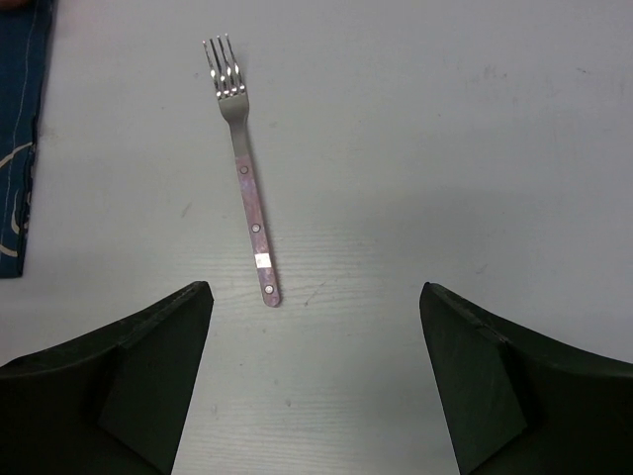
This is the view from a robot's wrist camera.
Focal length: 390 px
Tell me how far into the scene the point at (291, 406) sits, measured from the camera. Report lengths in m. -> ~0.260m.
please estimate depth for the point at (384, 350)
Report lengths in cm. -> ~26.0cm.
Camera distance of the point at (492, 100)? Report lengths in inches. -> ~11.3in.
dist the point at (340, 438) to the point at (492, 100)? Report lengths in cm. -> ~26.1cm.
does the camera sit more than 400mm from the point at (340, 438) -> No.
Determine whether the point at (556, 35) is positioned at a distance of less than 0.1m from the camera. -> No.
